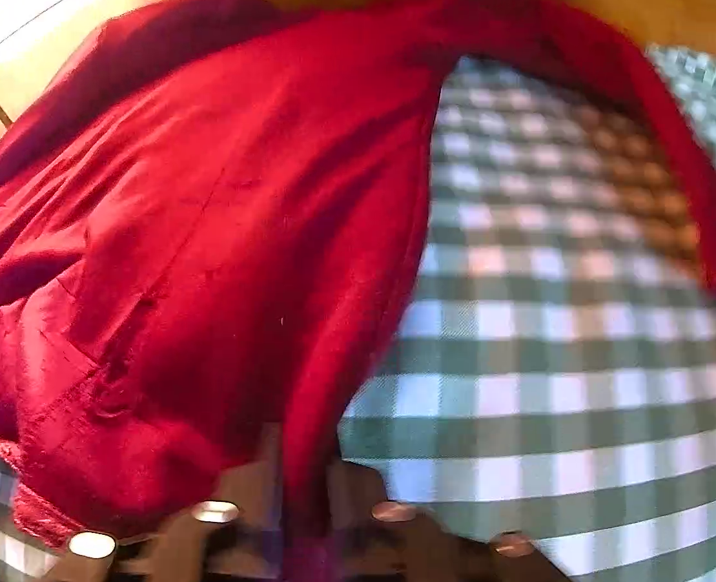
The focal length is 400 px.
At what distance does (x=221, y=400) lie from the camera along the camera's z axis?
0.375 feet

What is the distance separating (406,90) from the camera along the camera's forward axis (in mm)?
213

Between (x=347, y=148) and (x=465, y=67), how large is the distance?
0.590 feet

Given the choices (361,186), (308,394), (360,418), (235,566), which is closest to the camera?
(235,566)

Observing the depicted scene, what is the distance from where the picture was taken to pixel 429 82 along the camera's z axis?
0.736ft

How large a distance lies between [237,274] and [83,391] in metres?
0.069

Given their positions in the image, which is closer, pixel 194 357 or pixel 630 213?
pixel 194 357

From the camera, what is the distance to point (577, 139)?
0.226 meters

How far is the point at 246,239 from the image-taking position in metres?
0.142

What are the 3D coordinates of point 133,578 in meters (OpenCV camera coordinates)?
(-0.039, 0.051, 0.050)

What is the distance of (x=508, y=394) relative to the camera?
13.9 cm

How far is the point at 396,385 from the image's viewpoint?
144mm

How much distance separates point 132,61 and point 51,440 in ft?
1.043

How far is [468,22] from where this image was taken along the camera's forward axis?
25.9cm

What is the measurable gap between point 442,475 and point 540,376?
0.055 m

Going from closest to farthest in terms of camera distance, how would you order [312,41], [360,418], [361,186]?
[360,418] → [361,186] → [312,41]

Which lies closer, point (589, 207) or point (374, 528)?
point (374, 528)

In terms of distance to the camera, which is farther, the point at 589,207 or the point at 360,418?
the point at 589,207

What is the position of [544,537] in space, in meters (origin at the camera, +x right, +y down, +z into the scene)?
(0.068, 0.081, 0.108)

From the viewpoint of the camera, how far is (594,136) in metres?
0.226

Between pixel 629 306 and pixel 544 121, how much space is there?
0.145m

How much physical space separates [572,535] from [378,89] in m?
0.234

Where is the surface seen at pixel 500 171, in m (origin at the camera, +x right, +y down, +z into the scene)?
(0.081, -0.068, 0.209)
